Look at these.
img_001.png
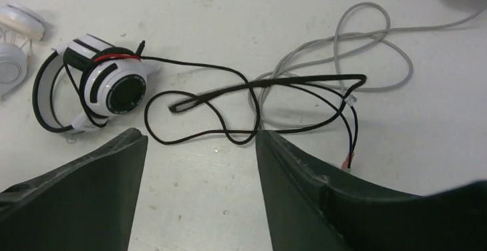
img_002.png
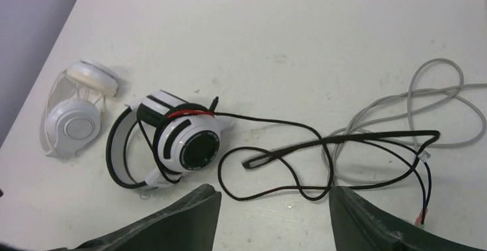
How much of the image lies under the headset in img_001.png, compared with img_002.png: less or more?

more

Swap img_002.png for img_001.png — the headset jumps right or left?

left

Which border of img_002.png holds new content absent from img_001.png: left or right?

left

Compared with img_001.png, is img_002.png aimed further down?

no

